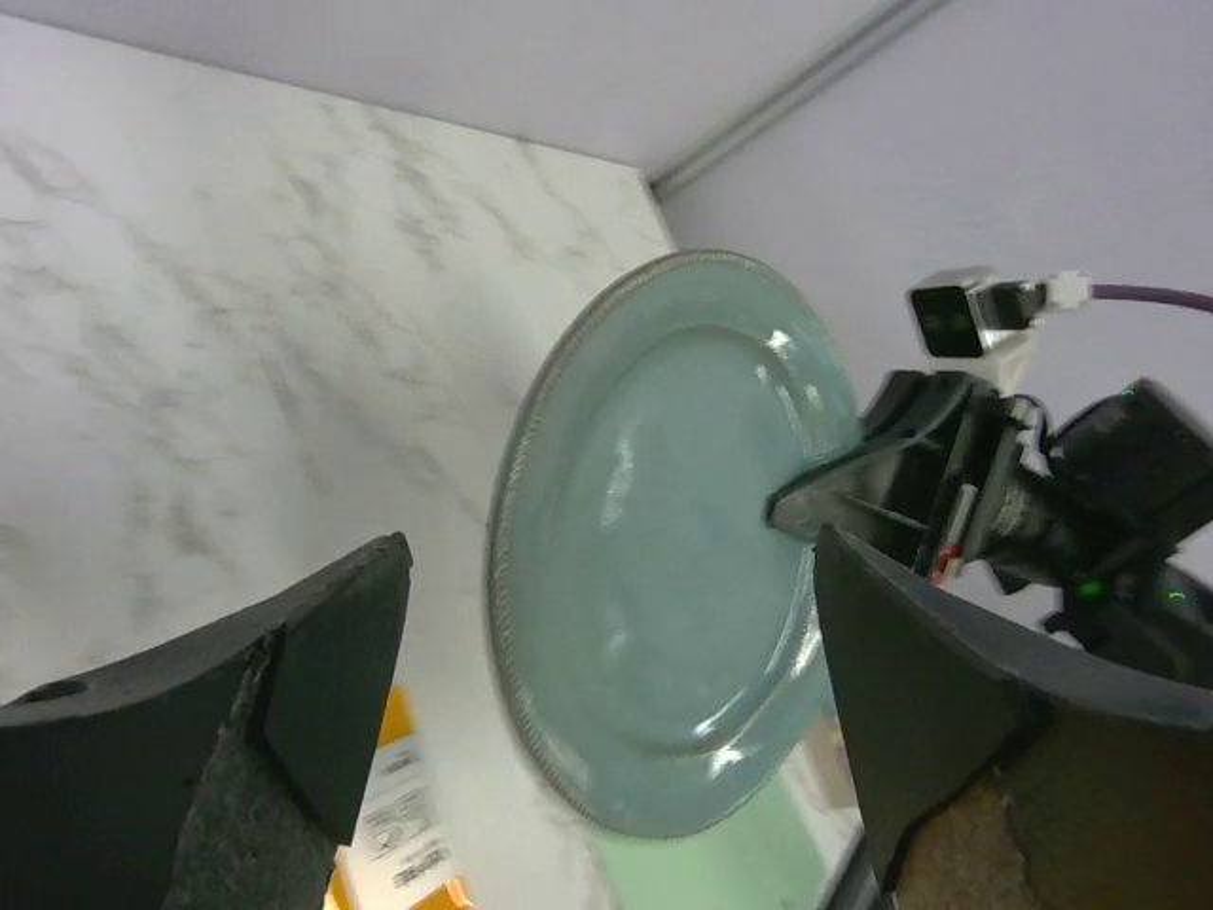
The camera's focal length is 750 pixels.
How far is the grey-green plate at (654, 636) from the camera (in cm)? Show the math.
Real size ≈ 20.1 cm
Edge pixels: (631, 835), (703, 252)
Size in the image = √((703 − 631)² + (835 − 252)²) = 587 px
Distance = focal length × real size / size in the image = 750 × 20.1 / 587 = 25.7 cm
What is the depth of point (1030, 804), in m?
0.070
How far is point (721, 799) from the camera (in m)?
0.283
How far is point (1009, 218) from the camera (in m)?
0.702
